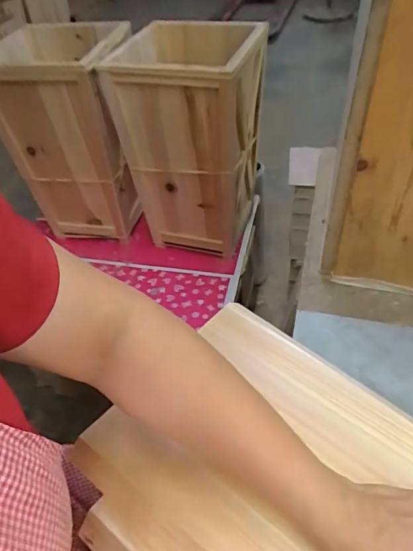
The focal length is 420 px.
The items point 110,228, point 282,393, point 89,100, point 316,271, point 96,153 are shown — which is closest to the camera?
point 282,393

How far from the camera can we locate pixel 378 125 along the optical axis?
0.431 m

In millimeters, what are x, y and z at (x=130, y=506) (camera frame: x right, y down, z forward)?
(-64, 194, 354)

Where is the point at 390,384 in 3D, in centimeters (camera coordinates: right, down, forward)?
(21.3, 12.6, 48.6)

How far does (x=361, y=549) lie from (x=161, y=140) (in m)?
0.705

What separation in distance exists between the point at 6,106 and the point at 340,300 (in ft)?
2.467

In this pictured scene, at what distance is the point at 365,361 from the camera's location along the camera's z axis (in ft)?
1.659

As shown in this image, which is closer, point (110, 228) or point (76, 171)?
point (76, 171)

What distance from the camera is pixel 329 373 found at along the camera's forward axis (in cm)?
41.7

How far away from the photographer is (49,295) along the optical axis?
25.2cm

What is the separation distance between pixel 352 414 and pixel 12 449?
0.968 feet

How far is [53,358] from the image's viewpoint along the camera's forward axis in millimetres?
282

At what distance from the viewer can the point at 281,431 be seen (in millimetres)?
313

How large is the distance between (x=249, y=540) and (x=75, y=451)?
17.1 cm

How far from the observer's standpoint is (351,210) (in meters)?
0.521

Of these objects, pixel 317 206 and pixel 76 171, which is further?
pixel 76 171

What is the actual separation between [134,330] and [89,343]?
1.24 inches

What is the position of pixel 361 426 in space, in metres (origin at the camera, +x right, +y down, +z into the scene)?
(0.142, 0.139, 0.385)

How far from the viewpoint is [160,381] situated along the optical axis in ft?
0.996

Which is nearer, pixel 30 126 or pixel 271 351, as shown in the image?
pixel 271 351

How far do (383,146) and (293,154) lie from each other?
63.7 centimetres

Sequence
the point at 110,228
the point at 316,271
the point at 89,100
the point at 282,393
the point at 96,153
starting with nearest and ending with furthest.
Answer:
the point at 282,393, the point at 316,271, the point at 89,100, the point at 96,153, the point at 110,228

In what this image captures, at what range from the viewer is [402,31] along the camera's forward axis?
0.369 metres
